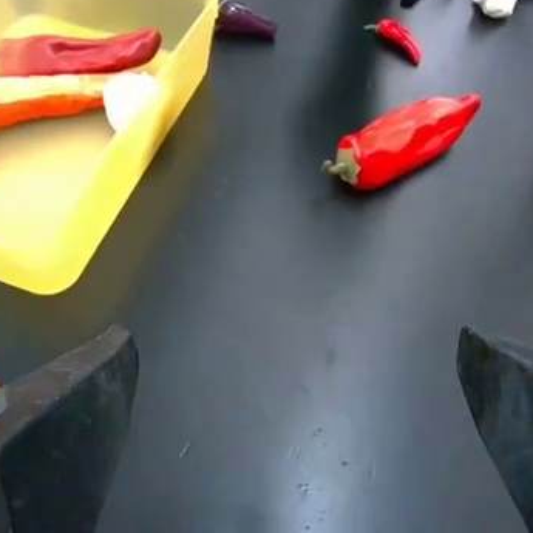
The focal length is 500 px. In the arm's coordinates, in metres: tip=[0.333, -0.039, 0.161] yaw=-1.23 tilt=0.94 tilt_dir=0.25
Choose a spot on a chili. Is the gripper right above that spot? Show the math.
Chili: at (40, 54)
Going straight down, the gripper lands at: (238, 484)
Gap right in the image ≈ -0.150 m
Gap up in the image ≈ 0.273 m
Image right, in the arm's axes = (cos(yaw), sin(yaw)) = (cos(-1.23), sin(-1.23)) = (0.334, -0.942)
Image up, in the arm's axes = (-sin(yaw), cos(yaw)) = (0.942, 0.334)
Move = gap right × image right + gap up × image up = -0.150 × (0.334, -0.942) + 0.273 × (0.942, 0.334) = (0.207, 0.232) m
Goal = tip + move = (0.333, -0.039) + (0.207, 0.232) = (0.540, 0.193) m
Distance to move = √(0.207² + 0.232²) = 0.311 m
Lined up (within 0.02 m)? 0.311 ≥ 0.02, so no
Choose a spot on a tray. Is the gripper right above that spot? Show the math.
Tray: at (2, 201)
Going straight down, the gripper lands at: (238, 484)
Gap right in the image ≈ -0.157 m
Gap up in the image ≈ 0.165 m
Image right, in the arm's axes = (cos(yaw), sin(yaw)) = (cos(-1.23), sin(-1.23)) = (0.334, -0.942)
Image up, in the arm's axes = (-sin(yaw), cos(yaw)) = (0.942, 0.334)
Move = gap right × image right + gap up × image up = -0.157 × (0.334, -0.942) + 0.165 × (0.942, 0.334) = (0.103, 0.203) m
Goal = tip + move = (0.333, -0.039) + (0.103, 0.203) = (0.436, 0.164) m
Distance to move = √(0.103² + 0.203²) = 0.228 m
Lined up (within 0.02 m)? 0.228 ≥ 0.02, so no
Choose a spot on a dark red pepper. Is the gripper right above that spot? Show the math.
Dark red pepper: at (414, 132)
Going straight down, the gripper lands at: (238, 484)
Gap right in the image ≈ 0.115 m
Gap up in the image ≈ 0.221 m
Image right, in the arm's axes = (cos(yaw), sin(yaw)) = (cos(-1.23), sin(-1.23)) = (0.334, -0.942)
Image up, in the arm's axes = (-sin(yaw), cos(yaw)) = (0.942, 0.334)
Move = gap right × image right + gap up × image up = 0.115 × (0.334, -0.942) + 0.221 × (0.942, 0.334) = (0.247, -0.035) m
Goal = tip + move = (0.333, -0.039) + (0.247, -0.035) = (0.580, -0.074) m
Distance to move = √(0.247² + (-0.035)²) = 0.249 m
Lined up (within 0.02 m)? 0.249 ≥ 0.02, so no
